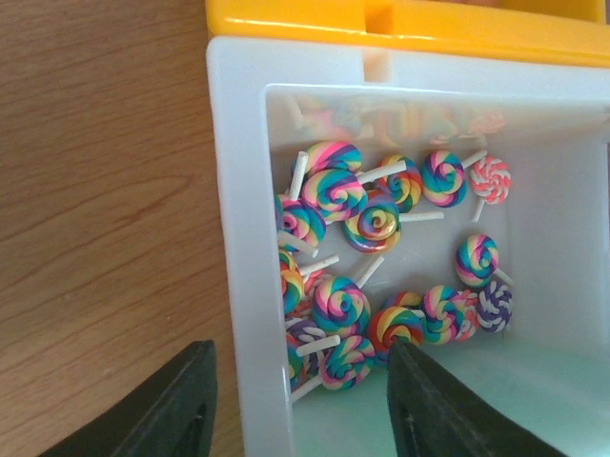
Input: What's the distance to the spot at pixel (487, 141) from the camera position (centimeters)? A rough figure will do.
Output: Estimated at 17 cm.
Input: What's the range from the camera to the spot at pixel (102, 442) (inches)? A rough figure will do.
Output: 2 in, roughly.
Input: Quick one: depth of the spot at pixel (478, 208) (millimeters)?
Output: Its depth is about 177 mm.
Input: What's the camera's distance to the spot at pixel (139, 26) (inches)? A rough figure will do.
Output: I'd say 5 in.
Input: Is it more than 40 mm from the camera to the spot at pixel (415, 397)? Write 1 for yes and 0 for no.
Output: 1
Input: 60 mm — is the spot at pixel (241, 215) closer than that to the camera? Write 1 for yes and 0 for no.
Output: 0
